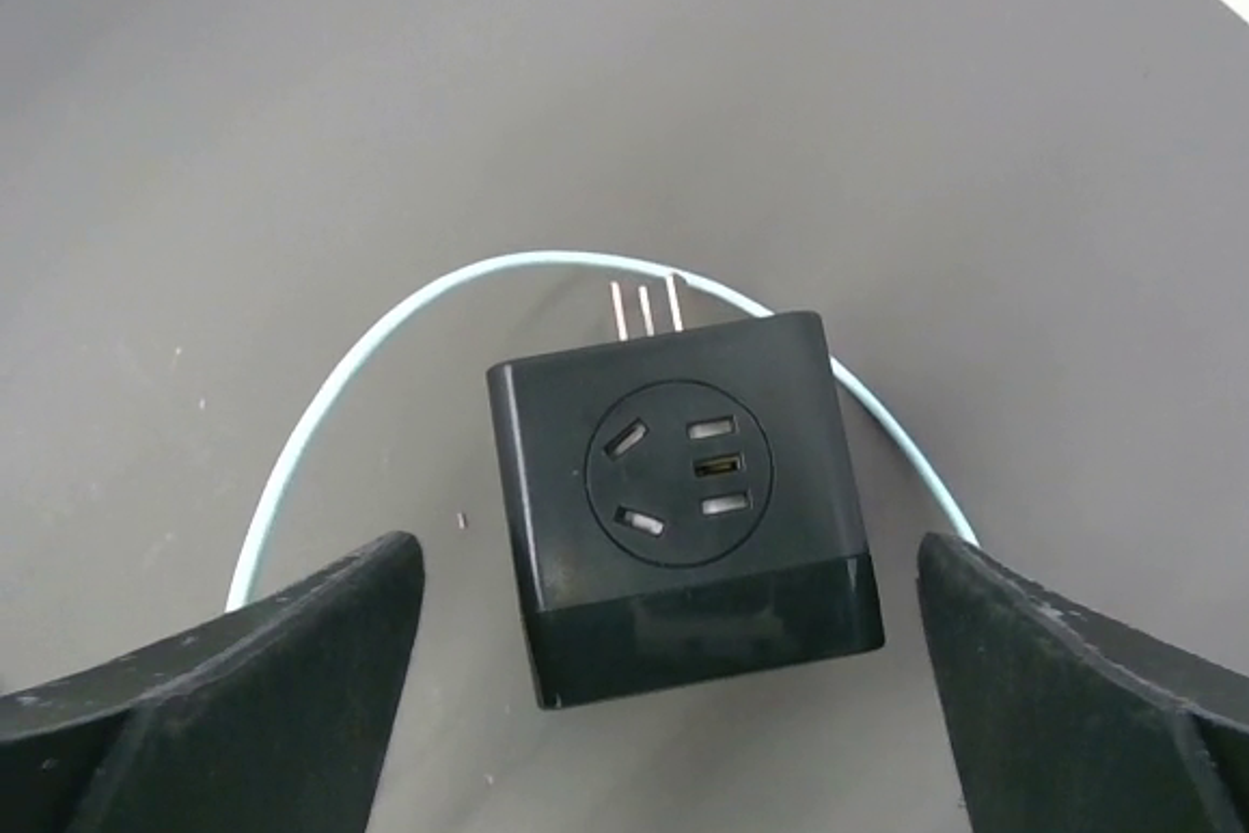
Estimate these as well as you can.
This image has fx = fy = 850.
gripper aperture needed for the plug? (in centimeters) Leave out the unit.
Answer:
5.7
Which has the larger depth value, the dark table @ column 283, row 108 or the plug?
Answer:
dark table
